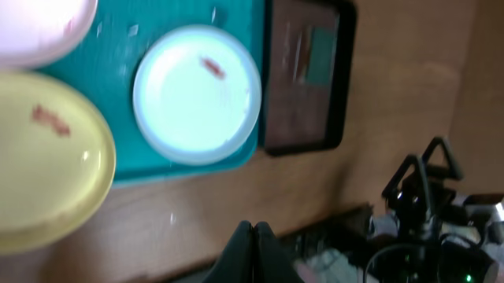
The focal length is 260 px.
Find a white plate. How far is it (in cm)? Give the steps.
Pixel: (197, 90)
Edge pixels: (197, 25), (197, 164)
Span in pixels = 164 − 25 = 139 px
Actual span ≈ 19.6 cm
Depth = focal length × actual span ÷ span in pixels = 260 × 19.6 ÷ 139 = 36.7 cm
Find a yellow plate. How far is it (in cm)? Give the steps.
Pixel: (57, 141)
Edge pixels: (57, 82), (57, 238)
Span in pixels = 238 − 82 = 156 px
Actual span ≈ 17.8 cm
Depth = focal length × actual span ÷ span in pixels = 260 × 17.8 ÷ 156 = 29.7 cm
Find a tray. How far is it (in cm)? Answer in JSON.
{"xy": [97, 69], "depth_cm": 29.9}
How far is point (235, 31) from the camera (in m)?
0.38
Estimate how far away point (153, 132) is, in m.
0.34
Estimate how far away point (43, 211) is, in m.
0.29
